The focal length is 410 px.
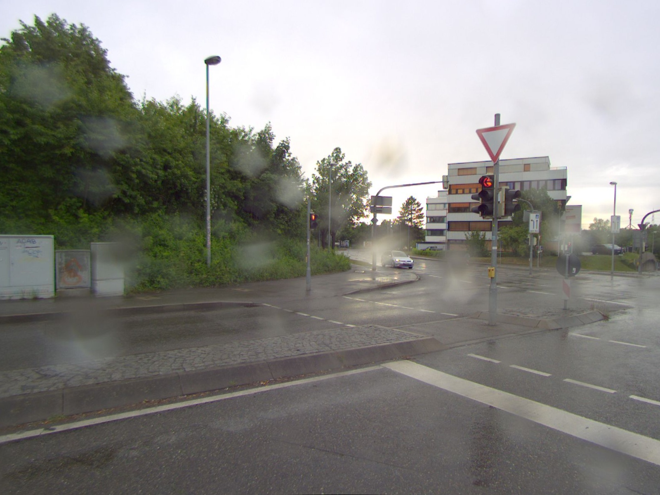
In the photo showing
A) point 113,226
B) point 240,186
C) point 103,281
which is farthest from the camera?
point 240,186

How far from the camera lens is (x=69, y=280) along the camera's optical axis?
1089 cm

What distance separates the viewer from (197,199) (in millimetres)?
19455

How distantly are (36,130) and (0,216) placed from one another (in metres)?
2.77

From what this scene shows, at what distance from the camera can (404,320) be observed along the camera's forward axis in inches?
334

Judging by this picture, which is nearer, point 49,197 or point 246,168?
point 49,197

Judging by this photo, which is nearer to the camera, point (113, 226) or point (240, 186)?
point (113, 226)

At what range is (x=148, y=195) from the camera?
1622 cm

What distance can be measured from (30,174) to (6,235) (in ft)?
12.8

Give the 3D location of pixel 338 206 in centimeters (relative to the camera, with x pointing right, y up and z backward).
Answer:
(104, 454, -4615)

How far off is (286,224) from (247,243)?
986 centimetres

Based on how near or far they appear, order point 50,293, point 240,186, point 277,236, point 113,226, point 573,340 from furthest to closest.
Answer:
point 277,236 > point 240,186 > point 113,226 > point 50,293 > point 573,340

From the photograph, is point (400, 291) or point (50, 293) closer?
point (50, 293)

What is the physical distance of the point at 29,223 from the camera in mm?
12964

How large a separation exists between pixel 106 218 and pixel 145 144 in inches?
144

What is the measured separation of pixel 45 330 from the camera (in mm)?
10582

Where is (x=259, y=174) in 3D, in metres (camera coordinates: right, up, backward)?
(-3.73, 3.72, -21.69)

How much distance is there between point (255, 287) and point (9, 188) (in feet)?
28.7

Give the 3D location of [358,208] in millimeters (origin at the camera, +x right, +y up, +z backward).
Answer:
(3254, 4346, -46494)

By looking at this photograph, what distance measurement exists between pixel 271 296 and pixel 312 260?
32.1ft

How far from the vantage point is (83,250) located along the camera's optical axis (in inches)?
437

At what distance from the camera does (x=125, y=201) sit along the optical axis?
16.3m

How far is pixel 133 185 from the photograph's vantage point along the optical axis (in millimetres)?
15609
